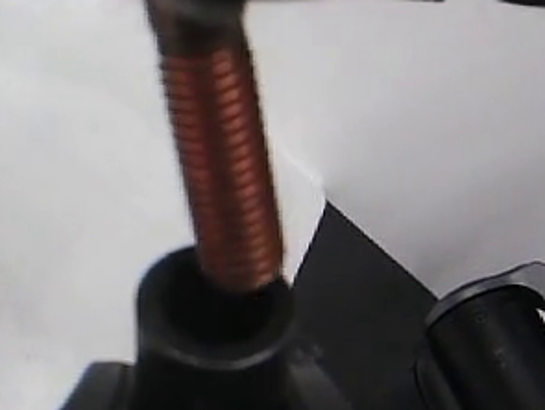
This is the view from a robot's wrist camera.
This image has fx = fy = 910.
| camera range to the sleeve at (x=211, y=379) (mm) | 99 |
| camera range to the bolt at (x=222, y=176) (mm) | 84 |
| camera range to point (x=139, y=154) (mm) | 636 |
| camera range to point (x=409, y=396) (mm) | 526 |
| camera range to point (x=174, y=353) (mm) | 99 |
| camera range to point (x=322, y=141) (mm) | 766 |
